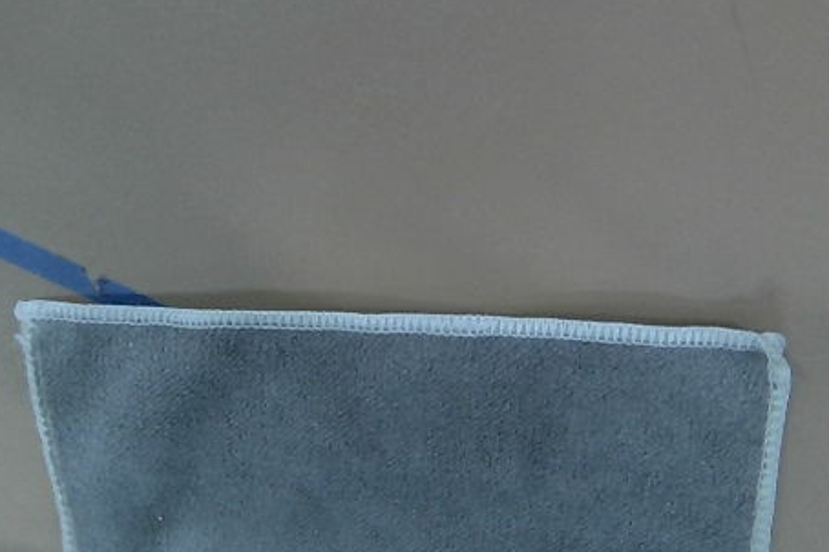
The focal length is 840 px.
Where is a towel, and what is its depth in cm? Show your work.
Pixel: (322, 477)
Edge pixels: (47, 463), (773, 500)
Span in pixels = √((773 - 47)² + (500 - 463)²) = 727 px
Physical span ≈ 24.2 cm
Depth = focal length × physical span / span in pixels = 840 × 24.2 / 727 = 28.0 cm
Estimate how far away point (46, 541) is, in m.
0.310
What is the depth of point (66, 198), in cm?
25.2
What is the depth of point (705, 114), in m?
0.223
